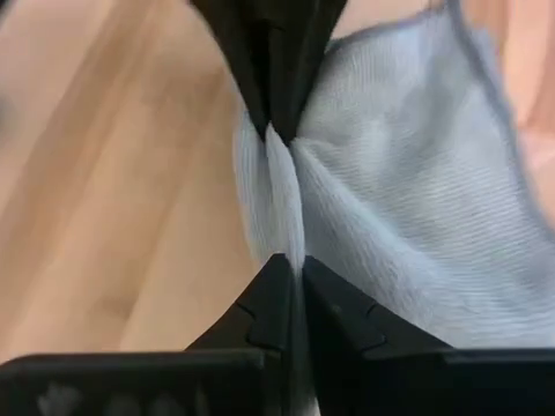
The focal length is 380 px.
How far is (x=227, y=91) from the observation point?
0.192 meters

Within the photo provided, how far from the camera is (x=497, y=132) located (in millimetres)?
175

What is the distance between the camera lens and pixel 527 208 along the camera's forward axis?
16.0 cm

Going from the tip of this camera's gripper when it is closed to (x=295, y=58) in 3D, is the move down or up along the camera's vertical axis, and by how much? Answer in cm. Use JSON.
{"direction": "up", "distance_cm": 6.7}

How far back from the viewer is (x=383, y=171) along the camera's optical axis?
16.2 cm

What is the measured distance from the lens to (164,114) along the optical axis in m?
0.188

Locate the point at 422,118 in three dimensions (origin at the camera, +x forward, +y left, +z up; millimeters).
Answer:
(176, -67, 42)

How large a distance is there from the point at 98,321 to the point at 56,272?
31mm

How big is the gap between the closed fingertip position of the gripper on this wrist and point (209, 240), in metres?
0.065

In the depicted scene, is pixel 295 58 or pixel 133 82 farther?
pixel 133 82

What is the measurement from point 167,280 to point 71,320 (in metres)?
0.043

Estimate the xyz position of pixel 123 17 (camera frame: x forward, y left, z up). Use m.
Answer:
(0.214, 0.090, 0.111)

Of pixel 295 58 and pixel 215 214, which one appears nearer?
pixel 295 58

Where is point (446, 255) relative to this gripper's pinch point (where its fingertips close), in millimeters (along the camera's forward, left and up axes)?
(40, -59, 0)

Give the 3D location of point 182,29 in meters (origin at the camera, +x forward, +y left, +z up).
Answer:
(0.209, 0.054, 0.100)

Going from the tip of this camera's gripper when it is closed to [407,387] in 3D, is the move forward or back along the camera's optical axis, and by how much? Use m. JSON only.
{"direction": "back", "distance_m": 0.065}

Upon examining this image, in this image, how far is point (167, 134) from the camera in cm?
18.4

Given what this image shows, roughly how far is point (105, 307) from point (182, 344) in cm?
3.6

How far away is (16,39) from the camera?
211 millimetres

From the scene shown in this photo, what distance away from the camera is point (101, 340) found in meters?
0.149

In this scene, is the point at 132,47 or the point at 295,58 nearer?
the point at 295,58

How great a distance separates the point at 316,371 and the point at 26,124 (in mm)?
191

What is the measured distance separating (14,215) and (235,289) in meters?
0.111

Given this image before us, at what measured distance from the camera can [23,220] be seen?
0.557 ft

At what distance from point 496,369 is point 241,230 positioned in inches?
5.28
